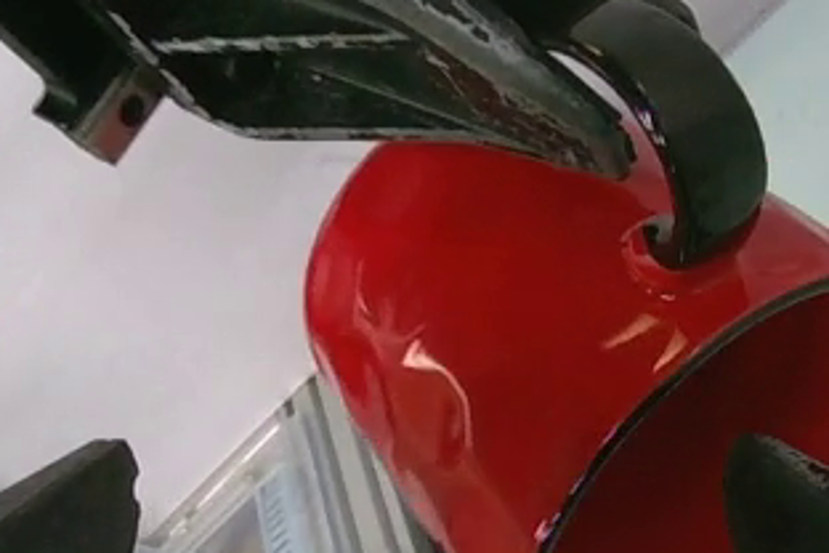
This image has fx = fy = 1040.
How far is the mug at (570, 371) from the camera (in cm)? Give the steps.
Real span ≈ 7.9 cm
Opposite edges: (406, 499), (786, 205)
Span in pixels = √((786 − 406)² + (499 − 205)²) = 480 px
Distance from the camera = focal length × real span / span in pixels = 1040 × 7.9 / 480 = 17.1 cm
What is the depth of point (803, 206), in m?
0.58
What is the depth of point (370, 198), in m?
0.19
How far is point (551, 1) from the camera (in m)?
0.15
